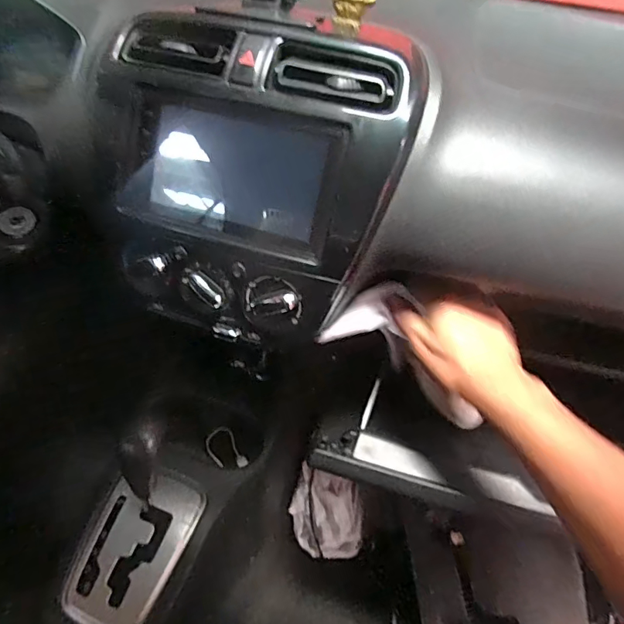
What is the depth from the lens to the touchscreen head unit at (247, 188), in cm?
44.0
